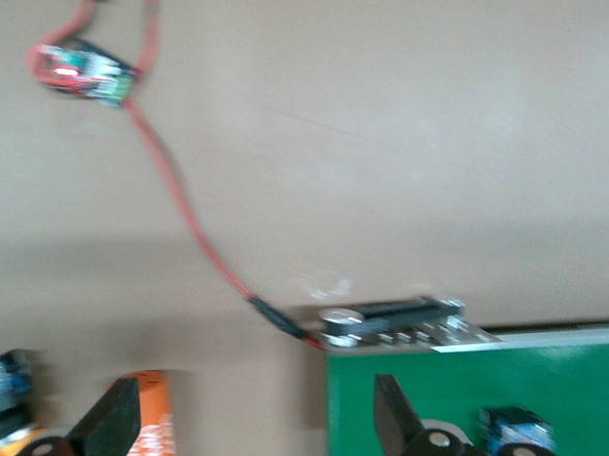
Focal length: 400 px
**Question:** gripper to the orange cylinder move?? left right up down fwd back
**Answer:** Shift 9.3cm to the left, 12.2cm down and 13.3cm forward.

